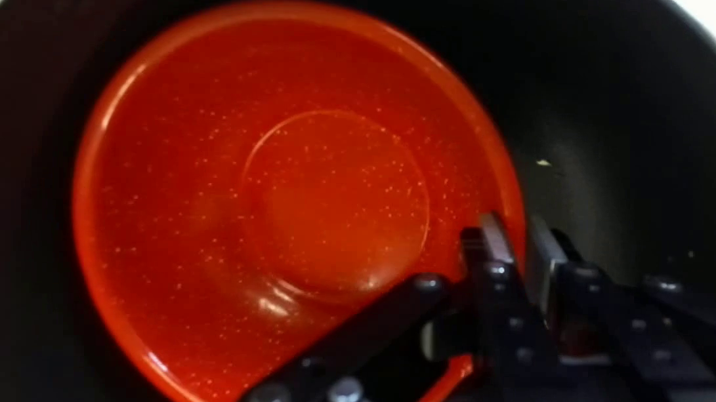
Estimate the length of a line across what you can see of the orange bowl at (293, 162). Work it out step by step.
True span ~ 14.1 cm
Edges: (90, 292), (457, 77)
Apparent span = sqrt((457 - 90)**2 + (292 - 77)**2) = 425 px
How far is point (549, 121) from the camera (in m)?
0.181
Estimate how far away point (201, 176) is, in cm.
18.3
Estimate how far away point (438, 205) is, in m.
0.190
